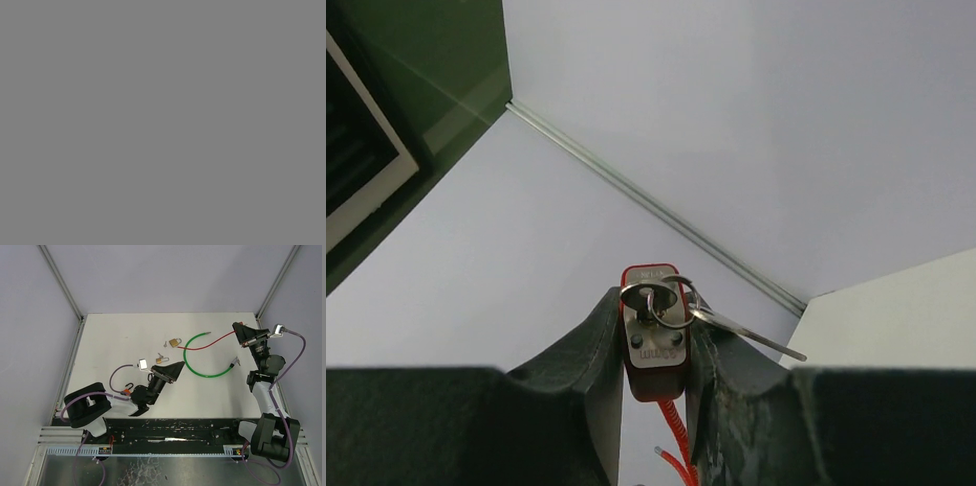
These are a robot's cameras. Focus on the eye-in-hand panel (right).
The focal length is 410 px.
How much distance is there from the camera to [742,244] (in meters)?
0.99

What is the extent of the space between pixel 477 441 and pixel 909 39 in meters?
0.55

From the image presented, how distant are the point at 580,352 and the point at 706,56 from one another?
61.0cm

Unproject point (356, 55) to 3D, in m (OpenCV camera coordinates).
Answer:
(-1.264, -0.804, 1.774)

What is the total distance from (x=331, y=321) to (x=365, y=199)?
66.24 inches

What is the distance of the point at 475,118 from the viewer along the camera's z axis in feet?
7.85

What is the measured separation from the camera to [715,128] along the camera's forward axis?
72.2 cm

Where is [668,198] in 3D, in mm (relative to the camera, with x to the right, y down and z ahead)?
(46, -111, 1013)

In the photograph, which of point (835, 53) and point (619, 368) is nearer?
point (619, 368)

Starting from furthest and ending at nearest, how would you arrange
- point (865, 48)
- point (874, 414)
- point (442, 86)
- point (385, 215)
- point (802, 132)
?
point (385, 215) > point (442, 86) > point (802, 132) > point (865, 48) > point (874, 414)

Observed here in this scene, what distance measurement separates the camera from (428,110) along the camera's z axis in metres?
2.17

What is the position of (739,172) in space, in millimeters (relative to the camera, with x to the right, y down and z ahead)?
(169, -134, 781)

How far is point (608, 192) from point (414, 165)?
182.4 cm

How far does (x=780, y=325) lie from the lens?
3.481 ft

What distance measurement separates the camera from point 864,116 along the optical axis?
538 millimetres

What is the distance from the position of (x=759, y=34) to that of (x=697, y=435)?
1.813 feet

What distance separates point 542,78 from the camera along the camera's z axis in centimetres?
91.0

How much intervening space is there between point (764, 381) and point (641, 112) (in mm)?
790

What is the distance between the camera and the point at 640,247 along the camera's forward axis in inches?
41.16

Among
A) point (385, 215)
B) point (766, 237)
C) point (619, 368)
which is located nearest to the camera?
point (619, 368)

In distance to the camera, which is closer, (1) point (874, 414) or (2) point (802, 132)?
(1) point (874, 414)

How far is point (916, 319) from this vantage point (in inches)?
24.40

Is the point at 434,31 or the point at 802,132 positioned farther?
the point at 434,31
